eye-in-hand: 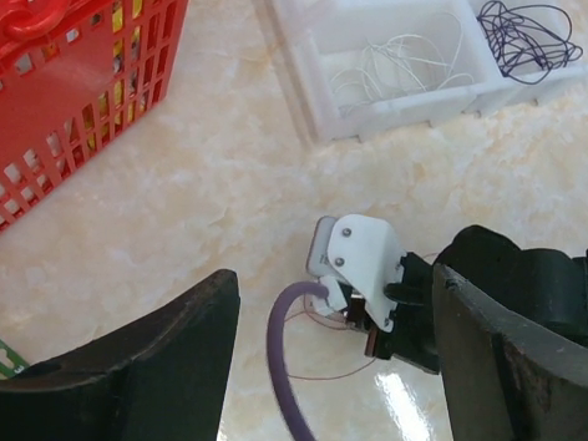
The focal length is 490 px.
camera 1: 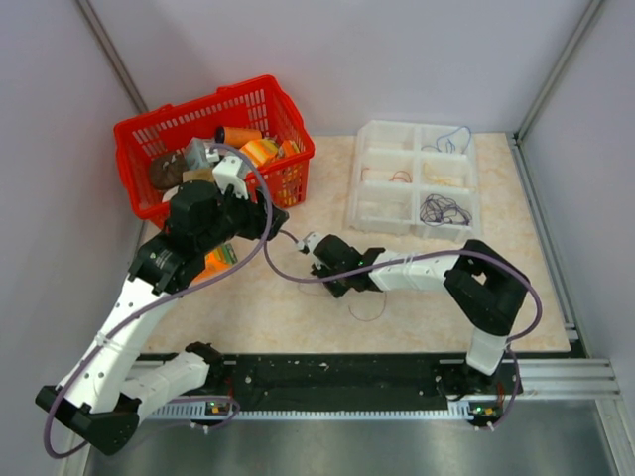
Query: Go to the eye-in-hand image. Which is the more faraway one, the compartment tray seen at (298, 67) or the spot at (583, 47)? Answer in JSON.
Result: {"answer": "spot at (583, 47)"}
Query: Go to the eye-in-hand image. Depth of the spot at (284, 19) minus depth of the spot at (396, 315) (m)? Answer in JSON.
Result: {"answer_m": 0.17}
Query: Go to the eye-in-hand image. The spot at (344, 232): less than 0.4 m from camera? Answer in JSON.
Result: {"answer": true}
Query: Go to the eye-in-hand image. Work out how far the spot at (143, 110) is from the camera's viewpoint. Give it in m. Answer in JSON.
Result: {"answer_m": 0.45}
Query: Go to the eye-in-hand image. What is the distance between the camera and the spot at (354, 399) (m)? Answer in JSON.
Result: {"answer_m": 0.44}
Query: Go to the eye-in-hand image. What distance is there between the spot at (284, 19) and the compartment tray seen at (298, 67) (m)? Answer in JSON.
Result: {"answer_m": 0.05}
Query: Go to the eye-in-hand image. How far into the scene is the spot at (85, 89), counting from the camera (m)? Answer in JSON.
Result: {"answer_m": 0.33}
